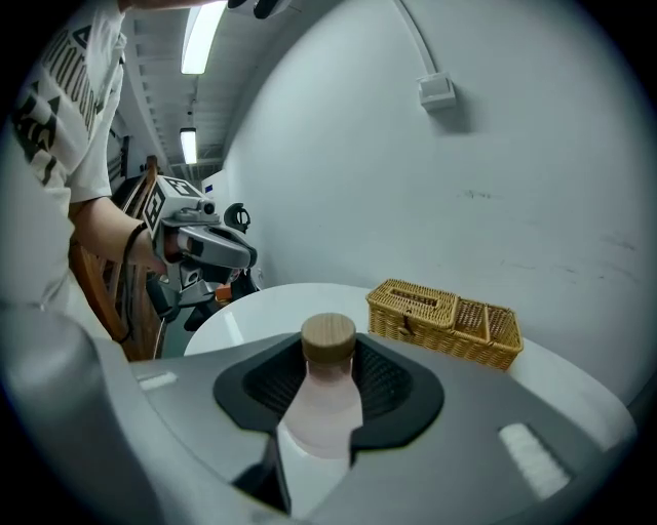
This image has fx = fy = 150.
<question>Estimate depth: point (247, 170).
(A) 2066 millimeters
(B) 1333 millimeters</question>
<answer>B</answer>
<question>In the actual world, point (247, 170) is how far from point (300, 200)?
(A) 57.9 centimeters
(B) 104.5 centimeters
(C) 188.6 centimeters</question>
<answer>B</answer>
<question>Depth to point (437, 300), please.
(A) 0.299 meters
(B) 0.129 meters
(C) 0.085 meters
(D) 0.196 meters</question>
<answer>A</answer>
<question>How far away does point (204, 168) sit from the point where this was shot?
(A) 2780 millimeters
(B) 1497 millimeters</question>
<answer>A</answer>
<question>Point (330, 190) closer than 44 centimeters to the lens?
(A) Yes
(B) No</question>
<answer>B</answer>
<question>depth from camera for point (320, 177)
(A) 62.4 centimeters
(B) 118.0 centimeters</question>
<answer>A</answer>
